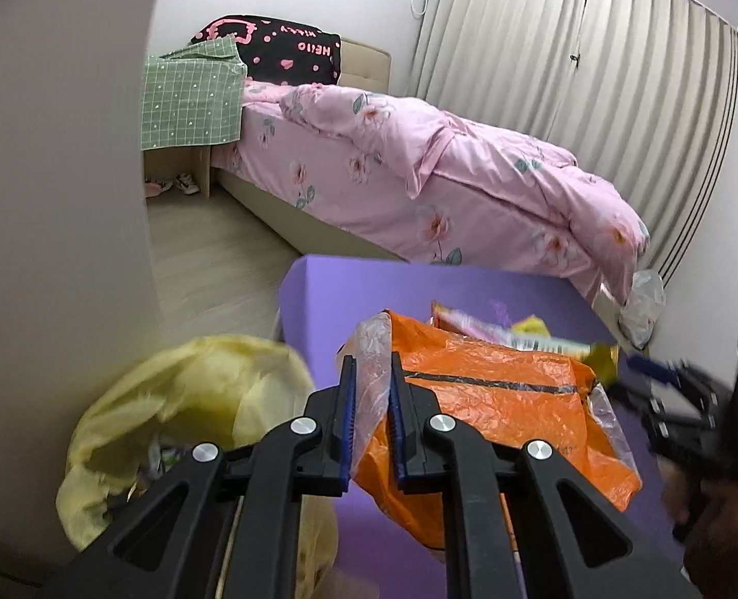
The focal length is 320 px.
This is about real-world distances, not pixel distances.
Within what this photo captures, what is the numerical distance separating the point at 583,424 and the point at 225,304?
43.45 inches

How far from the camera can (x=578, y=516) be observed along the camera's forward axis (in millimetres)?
46

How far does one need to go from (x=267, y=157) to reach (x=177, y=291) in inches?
26.49

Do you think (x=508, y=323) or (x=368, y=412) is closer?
(x=368, y=412)

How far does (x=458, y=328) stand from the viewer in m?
0.34

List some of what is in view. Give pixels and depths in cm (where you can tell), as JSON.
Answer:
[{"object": "yellow trash bag", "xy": [187, 414], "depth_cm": 22.4}, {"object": "white bag", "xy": [643, 311]}, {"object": "orange plastic wrapper", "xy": [494, 419], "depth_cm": 11.6}, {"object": "purple table", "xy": [361, 291], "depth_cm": 41.5}, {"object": "white wall", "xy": [53, 219]}]

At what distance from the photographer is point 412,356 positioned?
13.7cm

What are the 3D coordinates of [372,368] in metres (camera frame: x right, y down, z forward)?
(0.001, 0.023, 0.104)

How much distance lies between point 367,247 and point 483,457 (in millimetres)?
951

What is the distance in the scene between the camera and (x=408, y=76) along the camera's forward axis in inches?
95.26

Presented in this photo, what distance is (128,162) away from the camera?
5.28 inches

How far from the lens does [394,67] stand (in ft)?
7.41

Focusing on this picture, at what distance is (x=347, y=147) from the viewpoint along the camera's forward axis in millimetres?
896

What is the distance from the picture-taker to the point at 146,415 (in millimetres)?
198

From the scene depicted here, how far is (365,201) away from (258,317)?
1.705 ft

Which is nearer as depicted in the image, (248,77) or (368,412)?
(368,412)

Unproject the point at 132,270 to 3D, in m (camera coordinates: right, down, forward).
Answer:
(-0.167, -0.019, 0.176)

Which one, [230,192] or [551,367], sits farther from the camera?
[230,192]
